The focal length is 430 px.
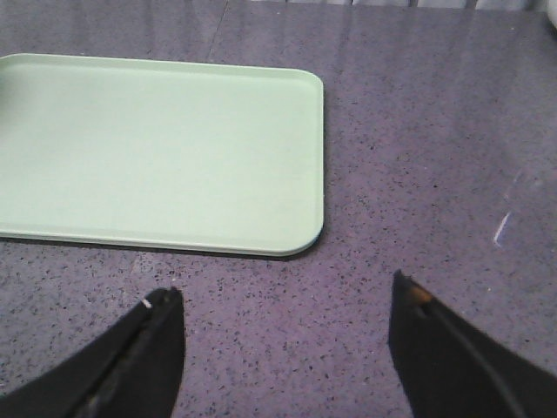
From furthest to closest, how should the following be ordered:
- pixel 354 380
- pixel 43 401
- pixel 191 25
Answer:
pixel 191 25 → pixel 354 380 → pixel 43 401

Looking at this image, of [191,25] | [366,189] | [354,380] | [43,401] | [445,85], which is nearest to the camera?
[43,401]

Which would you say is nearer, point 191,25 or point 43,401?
point 43,401

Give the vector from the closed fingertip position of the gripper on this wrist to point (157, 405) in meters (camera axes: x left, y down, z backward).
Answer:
(0.029, 0.014, 0.020)

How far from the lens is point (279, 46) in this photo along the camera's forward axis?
0.545 meters

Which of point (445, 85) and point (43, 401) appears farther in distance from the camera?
point (445, 85)

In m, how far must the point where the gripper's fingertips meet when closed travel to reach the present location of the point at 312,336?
0.162

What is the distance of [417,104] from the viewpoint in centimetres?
45.5

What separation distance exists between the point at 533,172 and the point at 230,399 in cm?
31.7

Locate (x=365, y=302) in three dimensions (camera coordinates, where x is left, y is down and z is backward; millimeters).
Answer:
(-60, 69, -285)

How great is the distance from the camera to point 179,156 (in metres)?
0.385

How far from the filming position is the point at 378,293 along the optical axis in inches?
11.42

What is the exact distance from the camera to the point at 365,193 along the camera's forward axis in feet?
1.176

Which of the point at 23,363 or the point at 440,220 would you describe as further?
the point at 440,220

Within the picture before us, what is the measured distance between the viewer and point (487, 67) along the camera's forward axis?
51.3 centimetres

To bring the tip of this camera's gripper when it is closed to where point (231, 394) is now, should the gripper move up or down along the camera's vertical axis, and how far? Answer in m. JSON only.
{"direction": "down", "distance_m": 0.078}

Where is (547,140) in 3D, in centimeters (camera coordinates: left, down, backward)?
(-26.0, -5.6, -41.3)

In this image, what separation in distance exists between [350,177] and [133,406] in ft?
1.014

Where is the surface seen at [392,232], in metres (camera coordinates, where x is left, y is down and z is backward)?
(-0.089, 0.026, -0.328)

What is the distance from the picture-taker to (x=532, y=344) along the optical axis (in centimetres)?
26.6

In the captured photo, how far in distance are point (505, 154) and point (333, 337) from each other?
0.252 meters

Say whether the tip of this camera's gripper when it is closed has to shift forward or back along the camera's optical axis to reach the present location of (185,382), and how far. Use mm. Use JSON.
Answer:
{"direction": "forward", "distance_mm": 131}

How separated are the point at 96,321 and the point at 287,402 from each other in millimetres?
130

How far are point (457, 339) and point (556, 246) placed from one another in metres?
0.295

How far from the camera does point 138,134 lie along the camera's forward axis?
0.407m

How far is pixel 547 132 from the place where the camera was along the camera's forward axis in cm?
42.1

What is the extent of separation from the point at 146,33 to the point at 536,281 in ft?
1.694
